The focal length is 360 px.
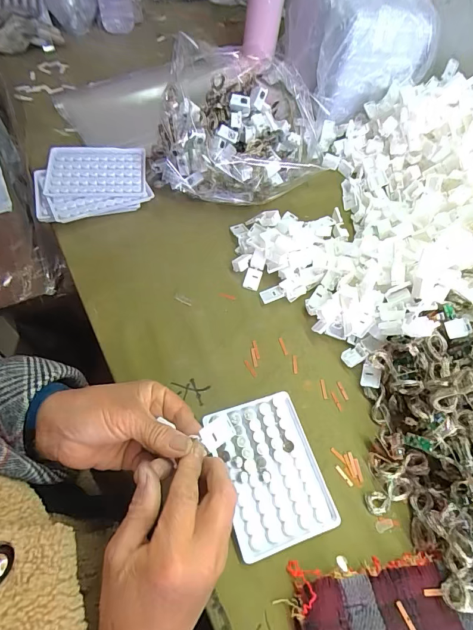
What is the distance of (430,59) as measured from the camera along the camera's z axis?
550mm

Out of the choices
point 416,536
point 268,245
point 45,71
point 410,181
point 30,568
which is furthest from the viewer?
point 45,71

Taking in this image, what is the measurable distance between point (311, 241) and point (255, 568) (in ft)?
1.17

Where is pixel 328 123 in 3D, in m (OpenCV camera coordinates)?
(0.157, -0.326, 0.613)

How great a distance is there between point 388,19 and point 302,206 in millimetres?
289

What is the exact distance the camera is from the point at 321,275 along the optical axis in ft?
1.46

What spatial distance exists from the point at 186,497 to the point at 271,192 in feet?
1.31

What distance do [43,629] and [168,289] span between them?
1.041ft

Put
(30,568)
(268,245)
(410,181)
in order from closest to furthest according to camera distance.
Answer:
(30,568) < (268,245) < (410,181)

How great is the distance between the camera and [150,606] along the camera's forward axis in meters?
0.21

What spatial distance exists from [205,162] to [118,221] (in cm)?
14.2

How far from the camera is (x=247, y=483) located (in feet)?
1.10

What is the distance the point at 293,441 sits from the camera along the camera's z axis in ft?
1.17

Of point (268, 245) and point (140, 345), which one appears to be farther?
point (268, 245)

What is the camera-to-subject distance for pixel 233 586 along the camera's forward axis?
29.5cm

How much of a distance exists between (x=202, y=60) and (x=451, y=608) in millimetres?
686

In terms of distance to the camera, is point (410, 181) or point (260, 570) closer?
point (260, 570)

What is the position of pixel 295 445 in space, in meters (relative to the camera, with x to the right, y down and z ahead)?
(0.058, 0.129, 0.357)

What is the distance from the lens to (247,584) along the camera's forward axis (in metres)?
0.30

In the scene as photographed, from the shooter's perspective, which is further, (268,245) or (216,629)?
(268,245)

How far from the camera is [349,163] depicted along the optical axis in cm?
57.7

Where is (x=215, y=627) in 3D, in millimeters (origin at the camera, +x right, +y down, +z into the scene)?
(-17, 248, 285)

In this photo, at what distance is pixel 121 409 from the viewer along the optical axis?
0.28 meters
